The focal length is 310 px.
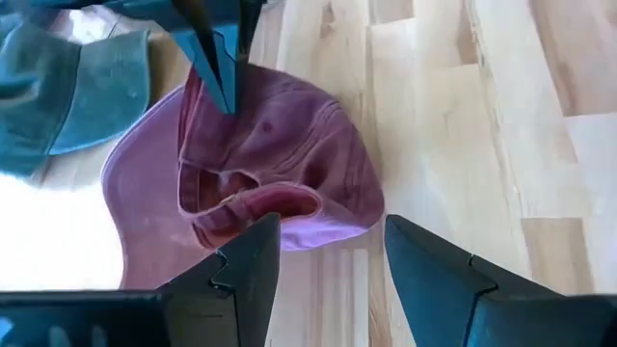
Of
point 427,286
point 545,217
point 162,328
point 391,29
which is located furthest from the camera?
point 391,29

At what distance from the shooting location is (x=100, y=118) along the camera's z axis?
0.330 m

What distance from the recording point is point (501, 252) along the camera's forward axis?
0.208 m

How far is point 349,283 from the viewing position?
228 mm

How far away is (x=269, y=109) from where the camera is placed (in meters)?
0.248

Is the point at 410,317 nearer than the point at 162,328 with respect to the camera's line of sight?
No

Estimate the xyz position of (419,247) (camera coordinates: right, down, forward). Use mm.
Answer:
(28, 18, 80)

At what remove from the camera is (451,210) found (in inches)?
8.95

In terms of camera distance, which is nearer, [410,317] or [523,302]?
[523,302]

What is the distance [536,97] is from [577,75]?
34mm

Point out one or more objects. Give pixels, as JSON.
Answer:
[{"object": "hat", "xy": [280, 165]}]

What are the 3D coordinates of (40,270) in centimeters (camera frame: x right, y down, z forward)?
(-28.0, 9.8, 31.9)

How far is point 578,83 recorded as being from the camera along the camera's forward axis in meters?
0.236

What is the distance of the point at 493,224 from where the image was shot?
0.216m

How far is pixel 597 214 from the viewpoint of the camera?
20.1cm

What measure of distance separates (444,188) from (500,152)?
1.95 inches

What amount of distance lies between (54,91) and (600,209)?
47.7cm

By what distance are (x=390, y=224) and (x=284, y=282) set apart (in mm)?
163
